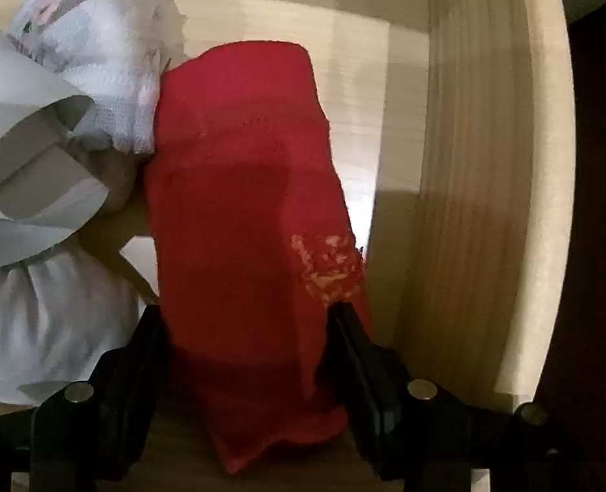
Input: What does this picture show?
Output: It shows a black gripper reaching for a folded red cloth item in a light wooden drawer or box, beside some pale fabric.
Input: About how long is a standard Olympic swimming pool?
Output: An Olympic swimming pool is 50 metres long.
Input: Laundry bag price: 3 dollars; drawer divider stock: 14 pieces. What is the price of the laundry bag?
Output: 3 dollars
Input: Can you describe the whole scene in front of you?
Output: I'm looking down into a pale wooden drawer or box, with the two black fingers of my gripper on either side of a folded red cloth item. The red item has a small yellowish-orange pattern near its right edge. On the left are some bunched white or light grey fabric items, and the area outside the wood on the right is dark.
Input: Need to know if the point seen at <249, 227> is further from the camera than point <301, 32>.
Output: No.
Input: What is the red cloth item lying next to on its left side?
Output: Pale, bunched-up fabric
